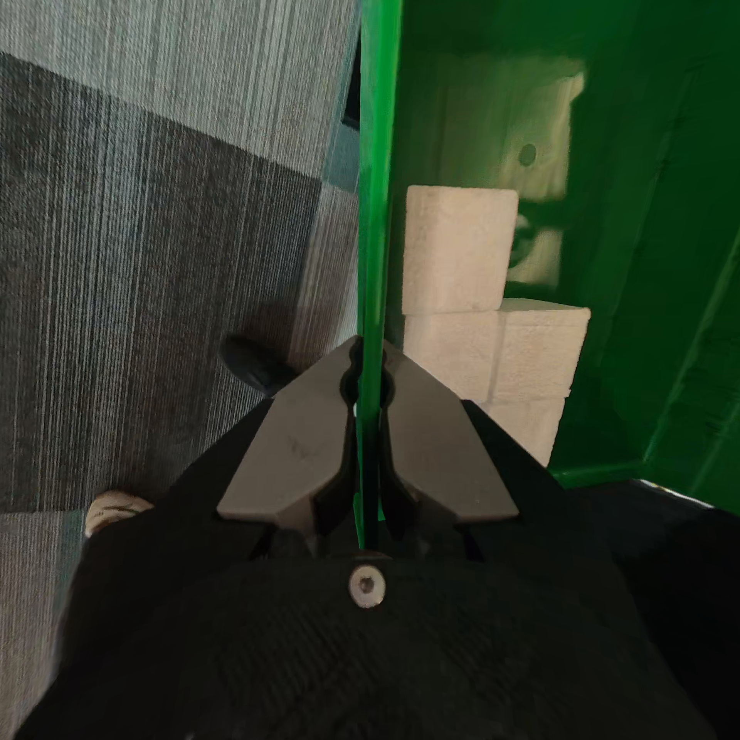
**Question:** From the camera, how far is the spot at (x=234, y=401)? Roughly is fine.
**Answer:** 33in

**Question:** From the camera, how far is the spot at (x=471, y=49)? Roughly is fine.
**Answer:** 6in

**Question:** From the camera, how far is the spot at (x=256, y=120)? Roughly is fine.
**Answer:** 28in

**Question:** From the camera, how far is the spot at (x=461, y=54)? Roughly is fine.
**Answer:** 6in

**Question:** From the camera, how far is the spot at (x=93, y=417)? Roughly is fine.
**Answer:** 29in

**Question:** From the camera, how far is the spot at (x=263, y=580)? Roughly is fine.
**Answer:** 2in

